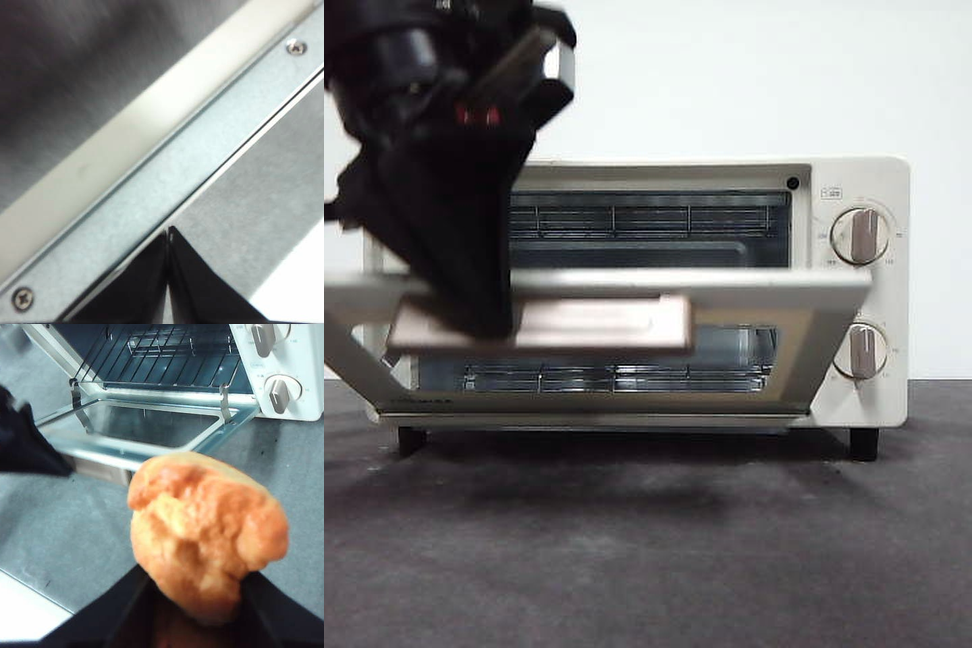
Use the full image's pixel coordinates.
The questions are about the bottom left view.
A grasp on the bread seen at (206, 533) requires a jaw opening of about 2 inches.
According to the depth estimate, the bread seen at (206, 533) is 3 inches from the camera.
